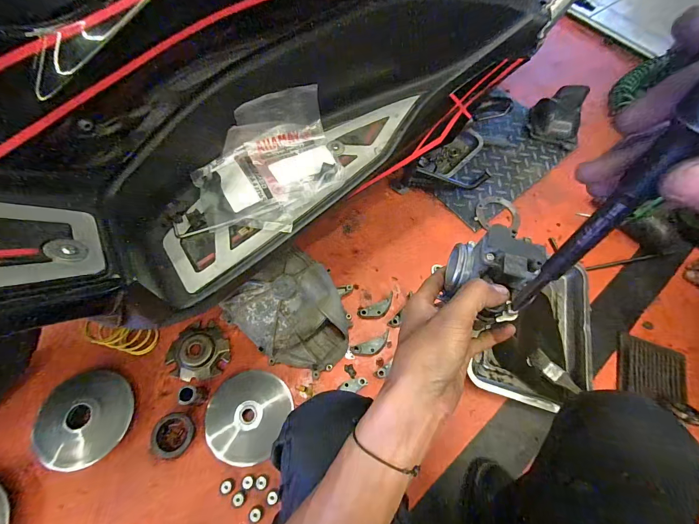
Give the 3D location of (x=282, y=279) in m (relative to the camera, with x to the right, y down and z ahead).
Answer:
(-0.128, 0.033, 0.609)

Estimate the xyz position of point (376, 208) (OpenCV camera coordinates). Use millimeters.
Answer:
(71, -141, 821)

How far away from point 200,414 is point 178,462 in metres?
0.086

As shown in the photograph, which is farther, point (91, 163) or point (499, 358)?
point (499, 358)

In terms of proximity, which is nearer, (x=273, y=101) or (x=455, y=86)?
(x=273, y=101)

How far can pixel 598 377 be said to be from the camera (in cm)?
69.0

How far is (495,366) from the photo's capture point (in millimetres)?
670

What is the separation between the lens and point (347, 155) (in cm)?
41.6

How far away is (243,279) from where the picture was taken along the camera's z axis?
2.006 feet

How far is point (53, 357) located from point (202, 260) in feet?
1.725

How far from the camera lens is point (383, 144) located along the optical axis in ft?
1.388

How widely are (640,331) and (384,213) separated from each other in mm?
661

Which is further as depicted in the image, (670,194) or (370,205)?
(370,205)

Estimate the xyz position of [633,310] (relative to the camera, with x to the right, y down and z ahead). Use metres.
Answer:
(0.660, 0.112, 0.731)

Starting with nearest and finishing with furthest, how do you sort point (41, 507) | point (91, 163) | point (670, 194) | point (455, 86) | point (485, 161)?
point (670, 194) → point (91, 163) → point (455, 86) → point (41, 507) → point (485, 161)

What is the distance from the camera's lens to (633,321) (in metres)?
0.732

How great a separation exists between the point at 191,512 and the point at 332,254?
1.806ft

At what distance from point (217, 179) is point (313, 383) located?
435 millimetres

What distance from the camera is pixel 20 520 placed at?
0.518 m

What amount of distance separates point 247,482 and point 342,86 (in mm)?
647

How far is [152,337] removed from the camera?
25.26 inches

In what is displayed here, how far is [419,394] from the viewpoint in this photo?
216 mm

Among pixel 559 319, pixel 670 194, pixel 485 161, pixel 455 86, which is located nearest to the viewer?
pixel 670 194
